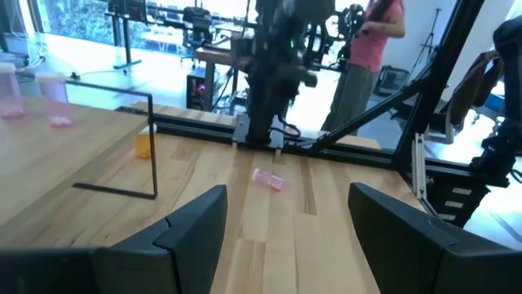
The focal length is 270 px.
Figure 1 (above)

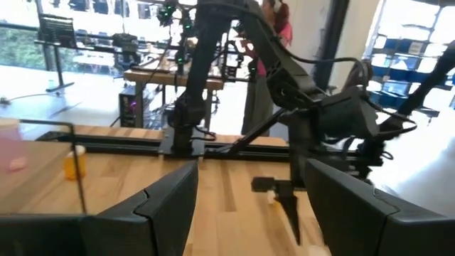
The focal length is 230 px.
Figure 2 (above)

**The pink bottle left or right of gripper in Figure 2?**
Left.

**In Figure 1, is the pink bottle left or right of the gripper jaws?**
Left.

